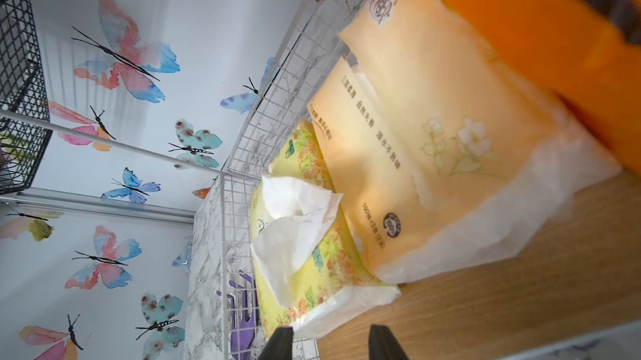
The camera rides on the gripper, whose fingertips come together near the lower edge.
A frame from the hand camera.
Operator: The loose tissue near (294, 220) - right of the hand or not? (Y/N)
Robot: N.
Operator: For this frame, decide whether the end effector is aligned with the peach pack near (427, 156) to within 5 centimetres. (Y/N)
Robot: N.
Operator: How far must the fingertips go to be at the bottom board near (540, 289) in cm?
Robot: 8.9
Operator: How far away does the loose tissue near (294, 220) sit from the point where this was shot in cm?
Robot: 14.2
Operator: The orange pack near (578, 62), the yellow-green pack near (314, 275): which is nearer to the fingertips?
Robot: yellow-green pack
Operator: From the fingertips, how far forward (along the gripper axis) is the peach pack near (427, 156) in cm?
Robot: 3.4
